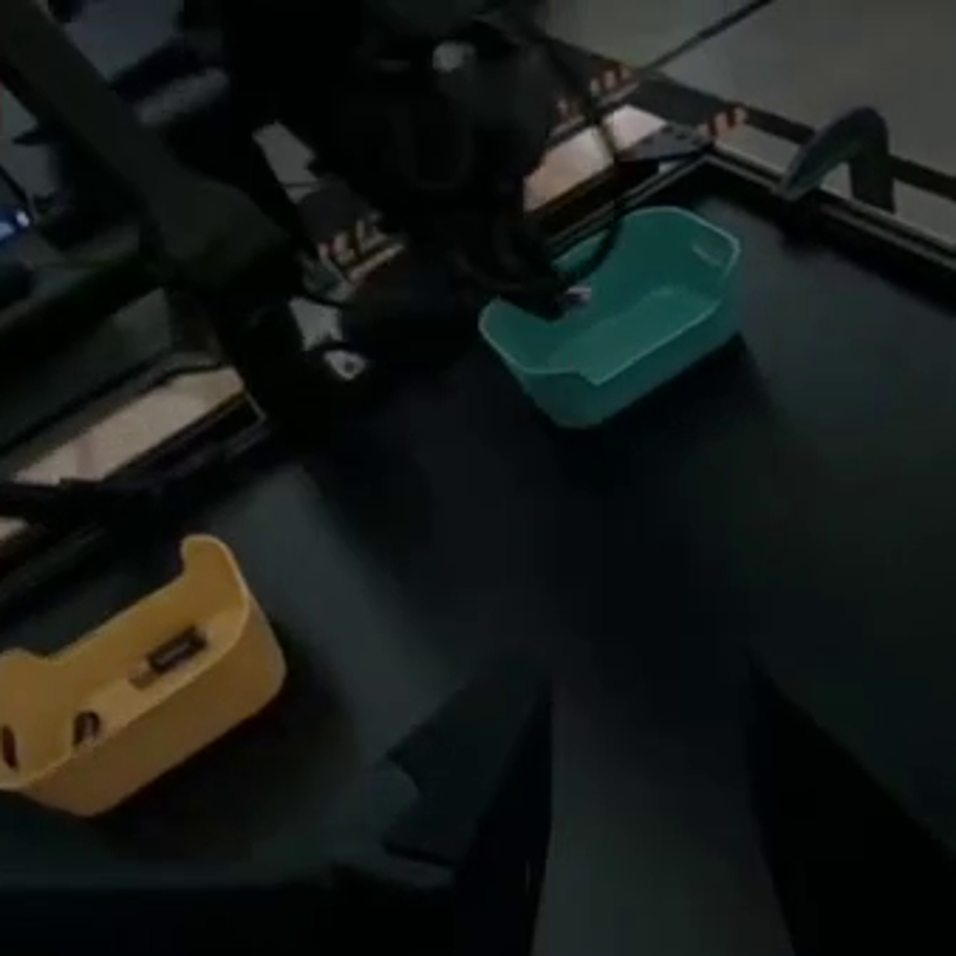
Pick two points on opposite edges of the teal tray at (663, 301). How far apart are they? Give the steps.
Physical size ≈ 16.1 cm
Opposite edges: (518, 381), (737, 241)
Size in pixels = √((737 - 518)² + (381 - 241)²) = 260 px
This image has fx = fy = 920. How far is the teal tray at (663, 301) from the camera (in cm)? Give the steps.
Distance from the camera = focal length × physical size / size in pixels = 920 × 16.1 / 260 = 57.0 cm
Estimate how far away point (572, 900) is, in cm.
38.3
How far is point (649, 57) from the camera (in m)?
2.88
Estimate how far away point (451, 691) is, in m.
0.48
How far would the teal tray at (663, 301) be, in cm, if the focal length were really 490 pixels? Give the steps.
Distance from the camera = focal length × physical size / size in pixels = 490 × 16.1 / 260 = 30.3 cm
